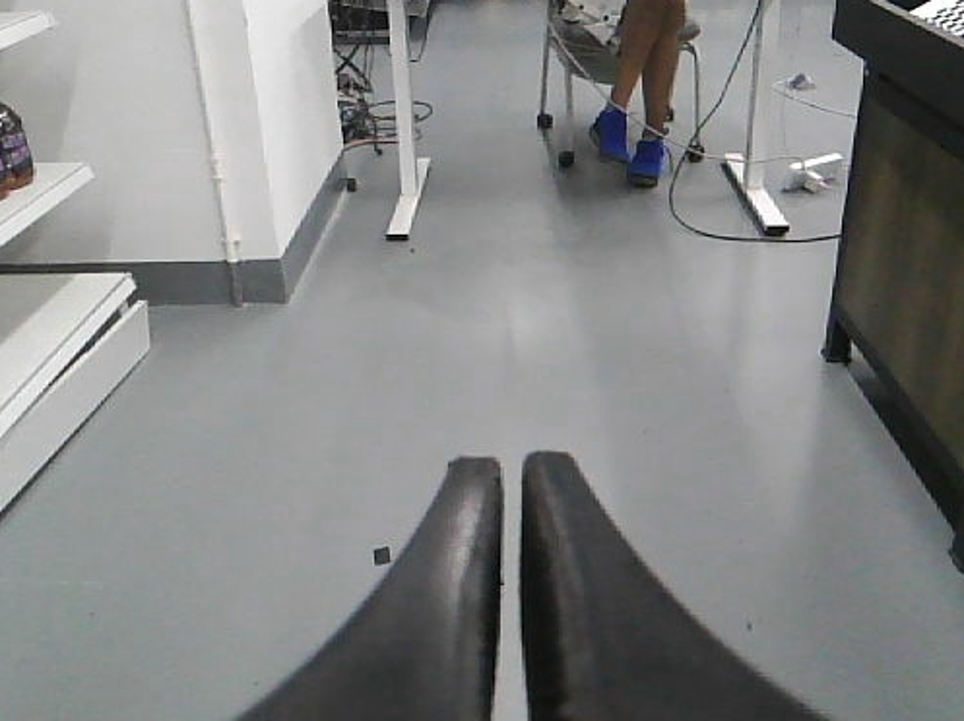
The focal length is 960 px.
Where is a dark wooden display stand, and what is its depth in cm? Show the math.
Position in the image: (947, 219)
Endpoints: (941, 508), (955, 37)
Size in the image = sqrt((955 - 941)**2 + (508 - 37)**2) = 471 px
Physical size ~ 75.5 cm
Depth = focal length * physical size / size in the image = 960 * 75.5 / 471 = 153.9 cm
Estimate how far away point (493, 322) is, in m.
2.24
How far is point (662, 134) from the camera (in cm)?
315.1
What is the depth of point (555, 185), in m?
3.11
